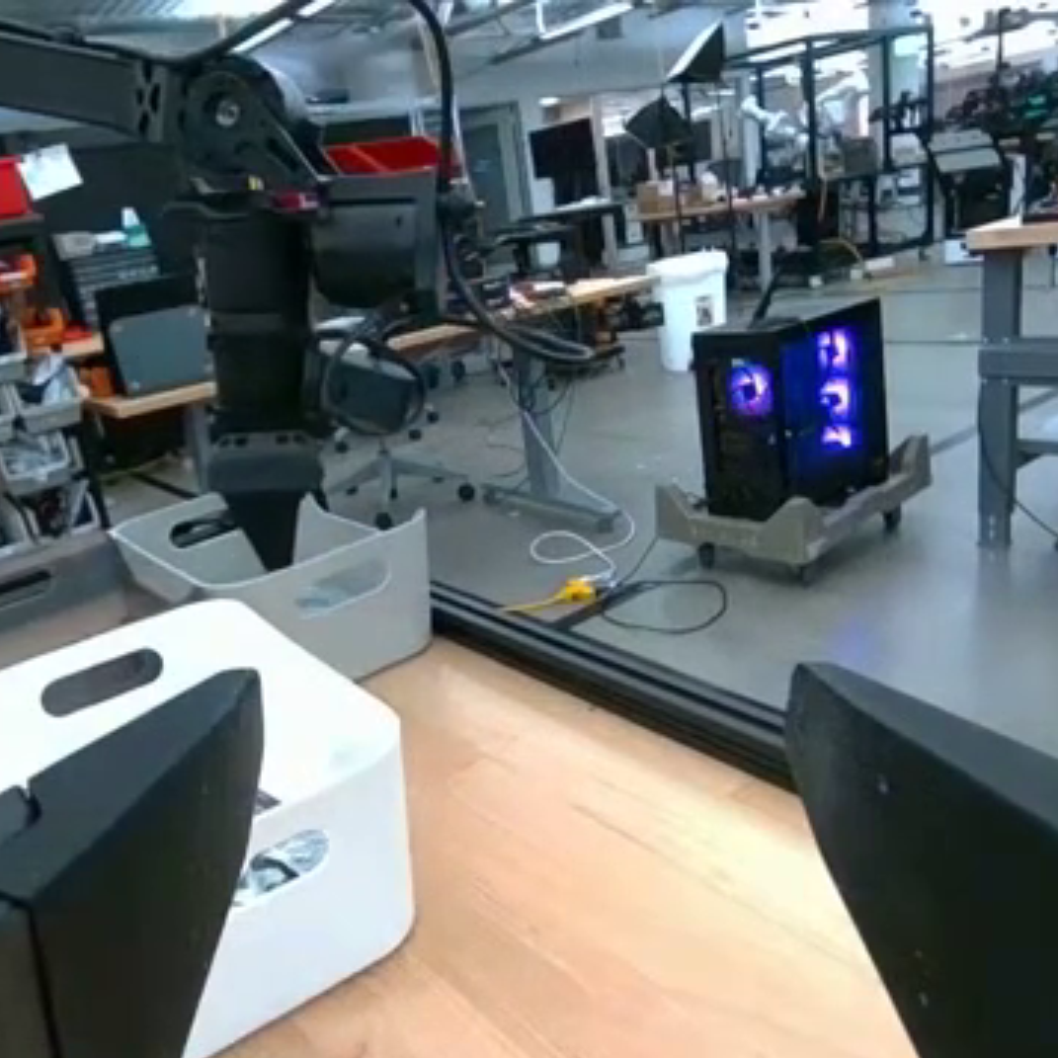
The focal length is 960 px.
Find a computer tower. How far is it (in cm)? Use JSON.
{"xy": [789, 371], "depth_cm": 246.2}
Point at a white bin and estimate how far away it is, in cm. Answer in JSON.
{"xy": [691, 285], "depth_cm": 392.9}
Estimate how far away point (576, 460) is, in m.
3.601
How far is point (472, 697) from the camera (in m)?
0.515
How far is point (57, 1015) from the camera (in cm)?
6.1
